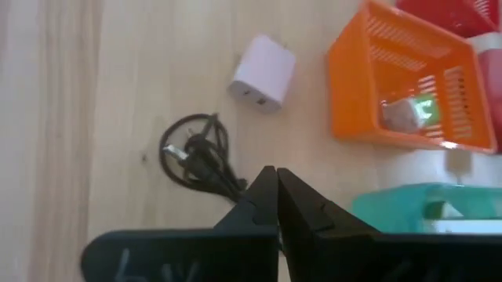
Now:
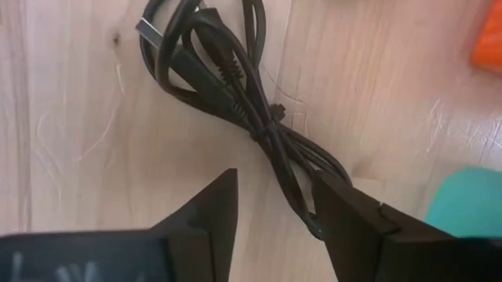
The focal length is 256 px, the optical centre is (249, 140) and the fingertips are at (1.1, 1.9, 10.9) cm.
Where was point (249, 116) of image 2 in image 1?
[228, 187]
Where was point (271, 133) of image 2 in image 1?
[242, 195]
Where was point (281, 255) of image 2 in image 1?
out of view
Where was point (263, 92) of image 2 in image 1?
[234, 173]
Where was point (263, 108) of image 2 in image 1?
[236, 181]
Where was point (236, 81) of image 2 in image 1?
[217, 169]
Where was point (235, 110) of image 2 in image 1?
[221, 184]
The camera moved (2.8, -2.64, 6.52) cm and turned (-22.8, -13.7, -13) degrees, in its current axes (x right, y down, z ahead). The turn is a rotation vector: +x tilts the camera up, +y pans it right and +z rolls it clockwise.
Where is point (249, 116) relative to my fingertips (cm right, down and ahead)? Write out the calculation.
Same point in image 1: (228, 187)
Lens distortion: small
Corrected for the turn = (228, 187) rotated by (22.8, 13.7, 13) degrees = (292, 85)
Shift in x = 292 - 249 = 43 px
Pixels from centre = 292 - 249 = 43 px
Depth = (focal length · move right - pixels from centre · move ahead) / shift = (256 · 2.8 - 43 · 6.52) / 43 = (716.8 - 280.36) / 43 = 436.44 / 43 = 10.1 cm
Right of the camera = (x - centre x) · depth / focal length = (249 - 249) · 10.1 / 256 = 0.0 cm
Down from the camera = (y - centre y) · depth / focal length = (116 - 140) · 10.1 / 256 = -0.9 cm
Offset = (right, down, depth) - fingertips = (0.0, -0.9, 10.1) - (1.1, 1.9, 10.9) = (-1.1, -2.8, -0.8) cm
Is that point where the fingertips would close? no
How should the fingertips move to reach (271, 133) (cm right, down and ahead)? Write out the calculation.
Same point in image 1: (242, 195)
Lens distortion: small
Corrected for the turn = (242, 195) rotated by (22.8, 13.7, 13) degrees = (304, 96)
Shift in y = 96 - 133 = -37 px
Pixels from centre = 96 - 140 = -44 px
Depth = (focal length · move down - pixels from centre · move ahead) / shift = (256 · (-2.64) - (-44) · 6.52) / (-37) = (-675.84 - (-286.88)) / (-37) = -388.96 / (-37) = 10.5 cm
Right of the camera = (x - centre x) · depth / focal length = (271 - 249) · 10.5 / 256 = 0.9 cm
Down from the camera = (y - centre y) · depth / focal length = (133 - 140) · 10.5 / 256 = -0.3 cm
Offset = (right, down, depth) - fingertips = (0.9, -0.3, 10.5) - (1.1, 1.9, 10.9) = (-0.2, -2.2, -0.4) cm
Is that point where the fingertips would close? no
